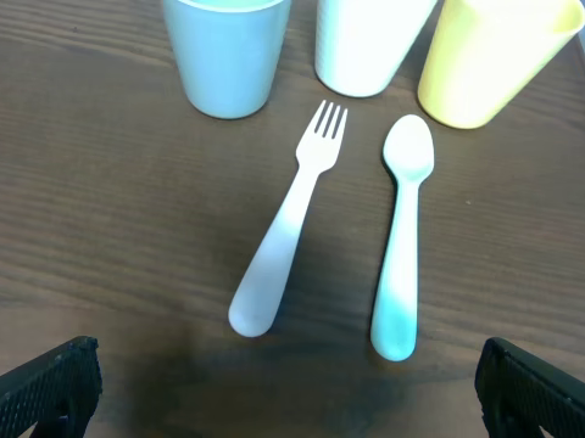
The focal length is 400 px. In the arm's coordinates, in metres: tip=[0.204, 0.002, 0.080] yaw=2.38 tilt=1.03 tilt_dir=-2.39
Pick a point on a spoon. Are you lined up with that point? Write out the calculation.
Spoon: pixel (408, 151)
Spot straight below the gripper: (256, 411)
Gap right in the picture ~ 0.089 m
Gap up in the picture ~ 0.151 m
Picture right, in the arm's axes = (cos(yaw), sin(yaw)) = (cos(2.38), sin(2.38)) = (-0.724, 0.690)
Picture up, in the arm's axes = (-sin(yaw), cos(yaw)) = (-0.690, -0.724)
Move = gap right * picture right + gap up * picture up = 0.089 * (-0.724, 0.690) + 0.151 * (-0.690, -0.724) = (-0.169, -0.048) m
Goal = tip + move = (0.204, 0.002) + (-0.169, -0.048) = (0.035, -0.046) m
Distance to move = sqrt((-0.169)**2 + (-0.048)**2) = 0.176 m
Lined up (within 0.02 m)? 0.176 >= 0.02, so no
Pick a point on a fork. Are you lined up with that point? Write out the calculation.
Fork: pixel (254, 305)
Spot straight below the gripper: (256, 411)
Gap right in the picture ~ -0.004 m
Gap up in the picture ~ 0.046 m
Picture right, in the arm's axes = (cos(yaw), sin(yaw)) = (cos(2.38), sin(2.38)) = (-0.724, 0.690)
Picture up, in the arm's axes = (-sin(yaw), cos(yaw)) = (-0.690, -0.724)
Move = gap right * picture right + gap up * picture up = -0.004 * (-0.724, 0.690) + 0.046 * (-0.690, -0.724) = (-0.029, -0.036) m
Goal = tip + move = (0.204, 0.002) + (-0.029, -0.036) = (0.175, -0.034) m
Distance to move = sqrt((-0.029)**2 + (-0.036)**2) = 0.046 m
Lined up (within 0.02 m)? 0.046 >= 0.02, so no
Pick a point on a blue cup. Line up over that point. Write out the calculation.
Blue cup: pixel (227, 32)
Spot straight below the gripper: (256, 411)
Gap right in the picture ~ -0.026 m
Gap up in the picture ~ 0.162 m
Picture right, in the arm's axes = (cos(yaw), sin(yaw)) = (cos(2.38), sin(2.38)) = (-0.724, 0.690)
Picture up, in the arm's axes = (-sin(yaw), cos(yaw)) = (-0.690, -0.724)
Move = gap right * picture right + gap up * picture up = -0.026 * (-0.724, 0.690) + 0.162 * (-0.690, -0.724) = (-0.093, -0.135) m
Goal = tip + move = (0.204, 0.002) + (-0.093, -0.135) = (0.111, -0.133) m
Distance to move = sqrt((-0.093)**2 + (-0.135)**2) = 0.164 m
Already lined up (within 0.02 m)? 0.164 >= 0.02, so no
